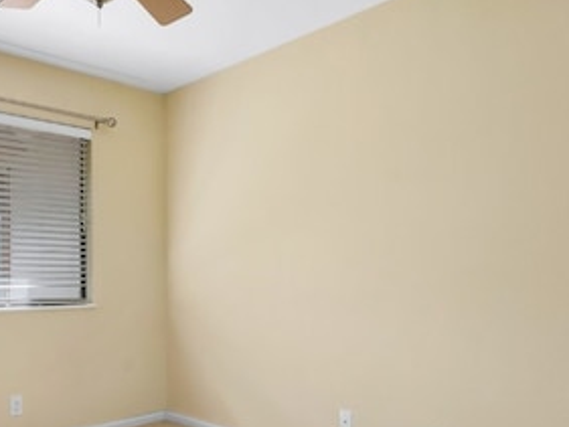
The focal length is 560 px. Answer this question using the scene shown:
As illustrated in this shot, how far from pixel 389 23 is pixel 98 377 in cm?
281

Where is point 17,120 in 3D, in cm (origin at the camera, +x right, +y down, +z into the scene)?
(-169, -59, 340)

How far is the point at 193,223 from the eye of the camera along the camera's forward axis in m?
4.09

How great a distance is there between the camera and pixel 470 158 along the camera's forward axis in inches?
113

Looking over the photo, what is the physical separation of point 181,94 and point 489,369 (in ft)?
9.20

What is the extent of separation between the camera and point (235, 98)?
3892 millimetres

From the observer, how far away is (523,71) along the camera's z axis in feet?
9.09

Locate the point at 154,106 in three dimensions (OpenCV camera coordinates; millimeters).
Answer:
(-1011, -805, 4312)

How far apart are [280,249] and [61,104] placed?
5.72ft

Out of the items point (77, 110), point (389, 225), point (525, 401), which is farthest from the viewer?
point (77, 110)

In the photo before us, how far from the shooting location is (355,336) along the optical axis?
317cm

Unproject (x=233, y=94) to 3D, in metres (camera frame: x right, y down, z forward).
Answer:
(-0.37, -0.78, 3.91)

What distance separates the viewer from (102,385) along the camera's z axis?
3.70m

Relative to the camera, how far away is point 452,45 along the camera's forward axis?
2.98 metres

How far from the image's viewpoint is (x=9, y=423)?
3.14 m

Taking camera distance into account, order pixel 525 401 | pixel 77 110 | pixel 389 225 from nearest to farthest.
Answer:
pixel 525 401 → pixel 389 225 → pixel 77 110

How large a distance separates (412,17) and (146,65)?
66.4 inches

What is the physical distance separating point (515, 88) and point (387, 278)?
1035 millimetres

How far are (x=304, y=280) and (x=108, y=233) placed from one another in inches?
57.5

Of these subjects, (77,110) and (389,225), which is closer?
(389,225)

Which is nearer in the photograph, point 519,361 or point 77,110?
point 519,361

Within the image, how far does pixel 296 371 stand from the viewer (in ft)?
11.1

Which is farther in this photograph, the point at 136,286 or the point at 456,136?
the point at 136,286
